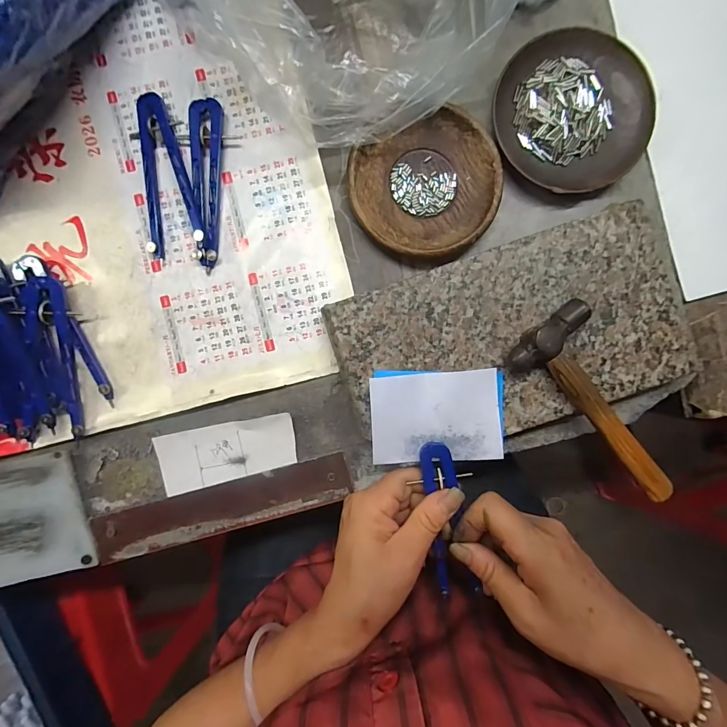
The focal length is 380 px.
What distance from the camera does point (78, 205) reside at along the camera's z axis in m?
0.298

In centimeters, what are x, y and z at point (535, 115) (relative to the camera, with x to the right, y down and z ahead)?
(13.1, -18.9, 28.8)

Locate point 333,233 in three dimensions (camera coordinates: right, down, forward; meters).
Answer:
(-0.024, -0.102, 0.296)

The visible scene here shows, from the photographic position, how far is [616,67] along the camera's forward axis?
288 millimetres

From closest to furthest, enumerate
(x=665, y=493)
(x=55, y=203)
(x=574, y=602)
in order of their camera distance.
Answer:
(x=574, y=602)
(x=665, y=493)
(x=55, y=203)

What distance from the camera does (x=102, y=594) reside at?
0.511 m

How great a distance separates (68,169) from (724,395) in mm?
552

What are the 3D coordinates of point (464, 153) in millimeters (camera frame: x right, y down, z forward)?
(77, -160, 289)

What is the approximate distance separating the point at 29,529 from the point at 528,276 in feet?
1.394

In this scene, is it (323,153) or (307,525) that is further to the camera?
(307,525)

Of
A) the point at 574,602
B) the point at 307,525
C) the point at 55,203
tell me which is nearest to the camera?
the point at 574,602

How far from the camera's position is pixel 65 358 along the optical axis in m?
0.287

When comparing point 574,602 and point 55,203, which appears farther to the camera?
point 55,203

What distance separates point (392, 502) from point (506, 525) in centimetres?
7.4

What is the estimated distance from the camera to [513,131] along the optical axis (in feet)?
0.945

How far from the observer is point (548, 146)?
289 mm

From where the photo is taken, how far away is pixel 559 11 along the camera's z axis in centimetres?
29.3

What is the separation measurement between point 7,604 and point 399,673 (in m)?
0.464

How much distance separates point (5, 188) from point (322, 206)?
0.815ft

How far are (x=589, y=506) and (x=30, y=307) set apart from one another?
3.760 feet

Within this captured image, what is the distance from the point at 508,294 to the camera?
27.5 centimetres

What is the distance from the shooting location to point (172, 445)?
0.979 ft
